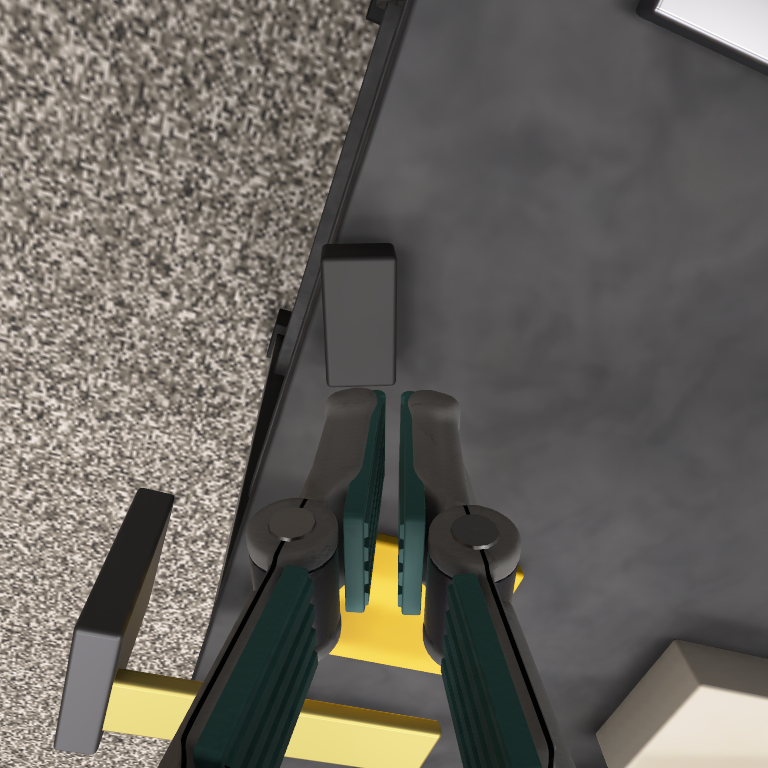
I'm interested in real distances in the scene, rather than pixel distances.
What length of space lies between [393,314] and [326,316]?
23mm

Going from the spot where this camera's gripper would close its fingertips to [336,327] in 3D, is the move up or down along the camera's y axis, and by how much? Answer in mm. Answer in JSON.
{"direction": "up", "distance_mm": 38}

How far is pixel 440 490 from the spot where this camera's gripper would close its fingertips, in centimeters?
2.8

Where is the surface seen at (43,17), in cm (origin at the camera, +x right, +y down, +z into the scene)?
(-50.0, -53.8, 90.2)

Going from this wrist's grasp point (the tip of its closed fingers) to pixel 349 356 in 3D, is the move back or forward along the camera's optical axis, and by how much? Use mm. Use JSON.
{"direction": "forward", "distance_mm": 86}

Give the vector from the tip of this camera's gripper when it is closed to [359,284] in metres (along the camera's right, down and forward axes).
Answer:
(-0.010, -0.052, 0.074)

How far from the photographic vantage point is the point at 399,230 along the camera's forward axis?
0.219 metres

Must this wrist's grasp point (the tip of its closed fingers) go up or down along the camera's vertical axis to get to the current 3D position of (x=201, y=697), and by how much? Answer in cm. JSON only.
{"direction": "down", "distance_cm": 1.9}

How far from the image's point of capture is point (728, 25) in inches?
7.12

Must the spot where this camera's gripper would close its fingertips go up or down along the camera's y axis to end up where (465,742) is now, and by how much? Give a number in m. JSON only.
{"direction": "down", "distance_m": 0.033}

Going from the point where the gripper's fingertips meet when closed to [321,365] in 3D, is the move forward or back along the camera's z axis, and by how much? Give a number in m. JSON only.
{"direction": "forward", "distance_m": 0.108}

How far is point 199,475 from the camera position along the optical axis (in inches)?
51.80

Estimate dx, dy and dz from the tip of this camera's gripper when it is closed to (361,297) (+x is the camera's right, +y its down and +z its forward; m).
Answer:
(-0.009, -0.048, 0.076)

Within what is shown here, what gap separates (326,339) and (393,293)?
0.095ft

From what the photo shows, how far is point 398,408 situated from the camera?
0.255 m

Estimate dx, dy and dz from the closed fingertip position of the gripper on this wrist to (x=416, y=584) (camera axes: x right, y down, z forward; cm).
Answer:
(0.4, 1.7, -2.5)

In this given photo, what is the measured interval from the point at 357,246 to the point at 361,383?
0.049 meters

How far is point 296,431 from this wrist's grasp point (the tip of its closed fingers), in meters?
0.128

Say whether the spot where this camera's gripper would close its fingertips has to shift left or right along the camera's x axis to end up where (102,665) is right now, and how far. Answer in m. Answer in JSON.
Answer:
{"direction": "left", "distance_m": 0.097}

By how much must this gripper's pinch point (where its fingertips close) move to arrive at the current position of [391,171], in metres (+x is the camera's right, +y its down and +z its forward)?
(0.001, -0.091, 0.074)
